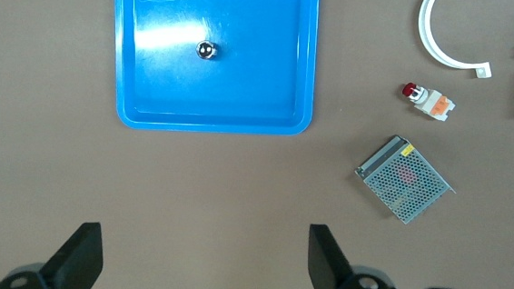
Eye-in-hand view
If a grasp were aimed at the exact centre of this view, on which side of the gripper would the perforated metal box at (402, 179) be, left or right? right
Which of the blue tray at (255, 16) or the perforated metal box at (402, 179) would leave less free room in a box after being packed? the blue tray
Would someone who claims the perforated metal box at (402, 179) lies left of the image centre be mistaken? yes
